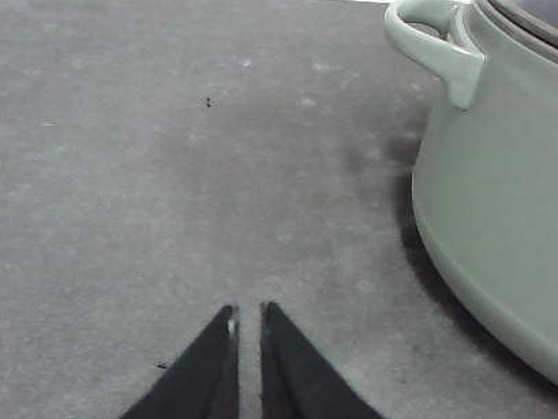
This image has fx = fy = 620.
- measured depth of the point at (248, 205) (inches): 14.4
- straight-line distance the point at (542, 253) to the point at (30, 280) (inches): 8.9
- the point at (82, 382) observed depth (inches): 10.0
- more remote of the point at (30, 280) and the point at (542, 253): point at (30, 280)
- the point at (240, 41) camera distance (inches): 23.1
